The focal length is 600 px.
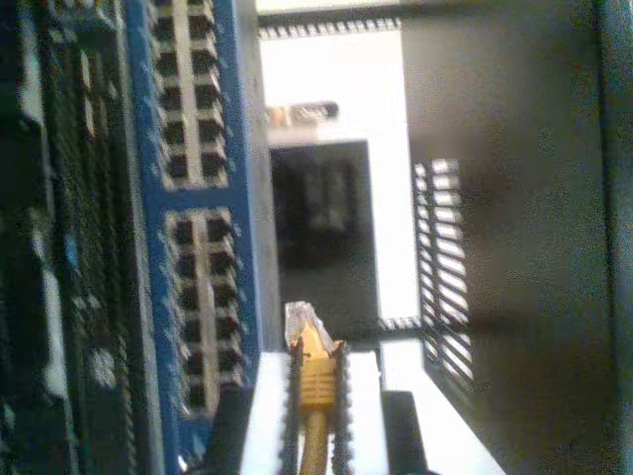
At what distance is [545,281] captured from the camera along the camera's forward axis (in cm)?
32.7

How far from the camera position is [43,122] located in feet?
0.757

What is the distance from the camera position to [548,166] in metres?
0.317

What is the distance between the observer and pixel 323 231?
2.653 ft

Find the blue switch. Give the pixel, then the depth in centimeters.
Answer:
(242, 198), 24.7 centimeters

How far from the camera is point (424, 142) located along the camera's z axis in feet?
2.047

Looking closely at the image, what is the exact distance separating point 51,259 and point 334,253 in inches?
23.27

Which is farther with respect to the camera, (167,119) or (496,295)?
(496,295)

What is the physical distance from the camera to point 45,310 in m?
0.232

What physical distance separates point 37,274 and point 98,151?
0.171 feet

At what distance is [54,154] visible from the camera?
9.12 inches

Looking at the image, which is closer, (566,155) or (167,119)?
(167,119)

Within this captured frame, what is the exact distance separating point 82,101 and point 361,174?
59.0 cm

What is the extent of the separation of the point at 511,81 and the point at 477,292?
6.53 inches

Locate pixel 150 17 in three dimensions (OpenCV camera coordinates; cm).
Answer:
(-6.9, -8.6, 24.1)

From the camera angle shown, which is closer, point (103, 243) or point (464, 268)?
point (103, 243)

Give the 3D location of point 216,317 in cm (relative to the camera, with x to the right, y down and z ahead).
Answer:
(-4.5, 3.4, 25.0)

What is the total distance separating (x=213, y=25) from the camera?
244 mm

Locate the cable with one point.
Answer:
(315,380)

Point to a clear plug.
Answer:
(299, 321)
